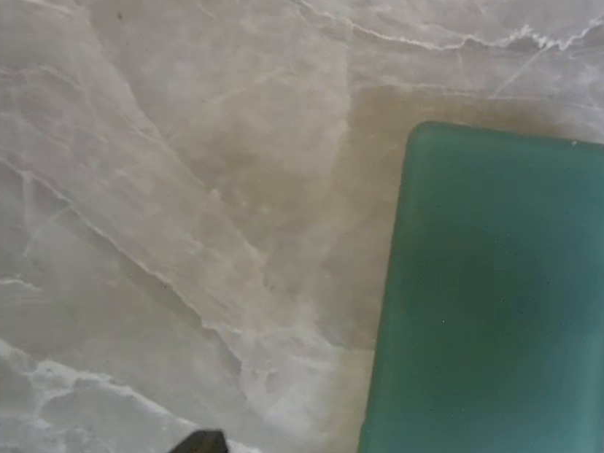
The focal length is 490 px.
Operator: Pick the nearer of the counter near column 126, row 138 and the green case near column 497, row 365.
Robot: green case
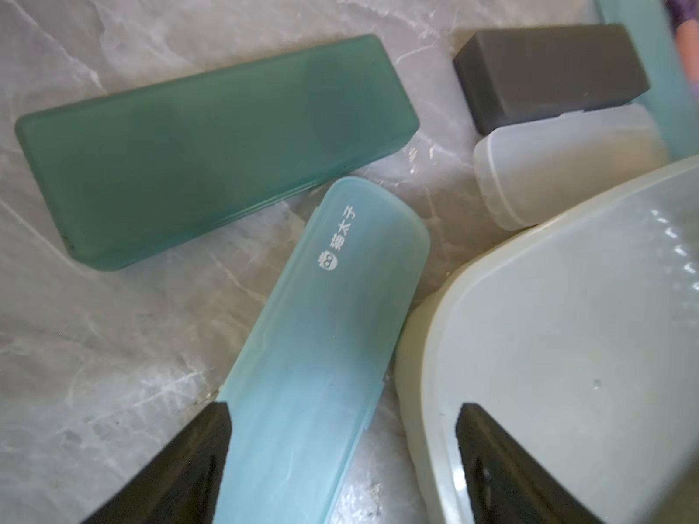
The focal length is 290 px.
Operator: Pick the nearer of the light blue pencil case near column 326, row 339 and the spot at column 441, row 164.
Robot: light blue pencil case near column 326, row 339
